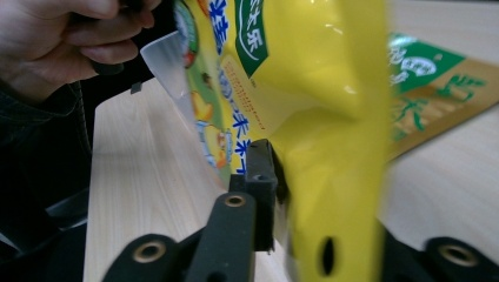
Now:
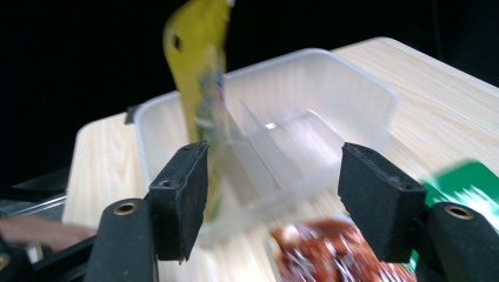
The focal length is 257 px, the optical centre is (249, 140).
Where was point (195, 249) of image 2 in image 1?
[193, 136]
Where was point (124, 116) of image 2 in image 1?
[129, 91]
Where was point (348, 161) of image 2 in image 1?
on the gripper
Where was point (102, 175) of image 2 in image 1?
[119, 123]
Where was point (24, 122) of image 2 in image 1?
[48, 148]
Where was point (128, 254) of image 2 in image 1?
on the gripper
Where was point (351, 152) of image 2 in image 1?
on the gripper
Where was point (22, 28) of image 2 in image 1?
hidden
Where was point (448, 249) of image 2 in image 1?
on the gripper
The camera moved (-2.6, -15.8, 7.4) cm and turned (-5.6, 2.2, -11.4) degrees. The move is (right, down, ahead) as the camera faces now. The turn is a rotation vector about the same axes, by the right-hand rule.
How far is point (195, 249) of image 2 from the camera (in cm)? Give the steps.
In image 1: (193, 136)
Lens distortion: small
With the camera's turn undone = (193, 136) rotated by (5.6, -2.2, 11.4) degrees = (187, 99)
Parallax in y = 99 − 249 = -150 px
Pixels from centre = 99 − 140 = -41 px
Depth = (focal length × move down − pixels from centre × move ahead) ÷ parallax = (257 × (-15.8) − (-41) × 7.4) ÷ (-150) = (-4060.6 − (-303.4)) ÷ (-150) = -3757.2 ÷ (-150) = 25.0 cm
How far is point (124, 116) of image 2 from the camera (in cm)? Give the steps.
In image 1: (129, 91)
Lens distortion: small
With the camera's turn undone = (129, 91) rotated by (5.6, -2.2, 11.4) degrees = (128, 38)
Parallax in y = 38 − 116 = -78 px
Pixels from centre = 38 − 140 = -102 px
Depth = (focal length × move down − pixels from centre × move ahead) ÷ parallax = (257 × (-15.8) − (-102) × 7.4) ÷ (-78) = (-4060.6 − (-754.8)) ÷ (-78) = -3305.8 ÷ (-78) = 42.4 cm
